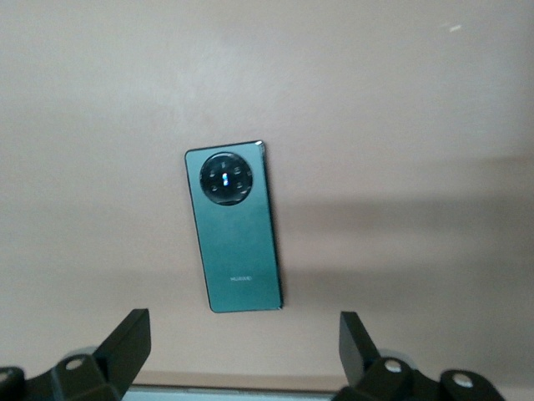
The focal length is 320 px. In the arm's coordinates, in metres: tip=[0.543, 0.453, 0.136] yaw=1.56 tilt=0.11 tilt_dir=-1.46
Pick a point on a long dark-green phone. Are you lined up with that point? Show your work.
Long dark-green phone: pixel (227, 175)
Spot straight below the gripper: (271, 247)
Offset right in the image ≈ -0.039 m
Offset up in the image ≈ 0.067 m
Image right, in the arm's axes = (cos(yaw), sin(yaw)) = (cos(1.56), sin(1.56)) = (0.011, 1.000)
Image up, in the arm's axes = (-sin(yaw), cos(yaw)) = (-1.000, 0.011)
Move = offset right · image right + offset up · image up = -0.039 · (0.011, 1.000) + 0.067 · (-1.000, 0.011) = (-0.067, -0.038) m
Goal = tip + move = (0.543, 0.453) + (-0.067, -0.038) = (0.476, 0.415) m
Distance to move = √((-0.067)² + (-0.038)²) = 0.077 m
Lined up (within 0.02 m)? 0.077 ≥ 0.02, so no
